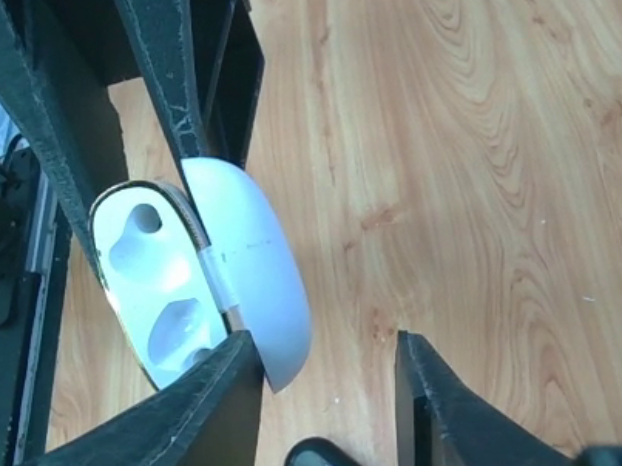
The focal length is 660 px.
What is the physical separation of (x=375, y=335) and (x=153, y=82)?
324mm

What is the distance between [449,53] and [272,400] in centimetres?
31.5

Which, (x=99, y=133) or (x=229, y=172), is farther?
(x=99, y=133)

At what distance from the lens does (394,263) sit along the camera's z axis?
0.472 meters

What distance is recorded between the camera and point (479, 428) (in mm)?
87

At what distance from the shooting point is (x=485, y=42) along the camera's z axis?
54.3 centimetres

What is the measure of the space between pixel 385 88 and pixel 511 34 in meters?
0.110

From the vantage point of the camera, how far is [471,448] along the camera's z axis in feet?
0.257

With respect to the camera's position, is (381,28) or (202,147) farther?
(381,28)

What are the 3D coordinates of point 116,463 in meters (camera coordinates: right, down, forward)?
(-0.022, 0.027, 0.077)

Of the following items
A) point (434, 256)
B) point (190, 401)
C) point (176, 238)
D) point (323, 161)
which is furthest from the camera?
point (323, 161)

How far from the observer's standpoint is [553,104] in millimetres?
488

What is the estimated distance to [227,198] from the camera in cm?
13.9

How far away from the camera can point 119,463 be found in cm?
7.7

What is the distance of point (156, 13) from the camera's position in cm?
15.0

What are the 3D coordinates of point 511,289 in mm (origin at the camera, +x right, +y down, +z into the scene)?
(133, 37, 428)

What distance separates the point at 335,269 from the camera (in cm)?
48.9

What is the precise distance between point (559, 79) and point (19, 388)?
0.494 meters

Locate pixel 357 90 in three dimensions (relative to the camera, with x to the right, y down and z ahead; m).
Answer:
(0.041, -0.121, 0.570)

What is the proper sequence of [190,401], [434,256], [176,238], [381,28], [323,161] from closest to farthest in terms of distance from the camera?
[190,401] < [176,238] < [434,256] < [323,161] < [381,28]

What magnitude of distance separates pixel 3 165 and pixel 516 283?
517mm

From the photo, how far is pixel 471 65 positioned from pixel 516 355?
249 millimetres

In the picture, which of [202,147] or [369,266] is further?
[369,266]
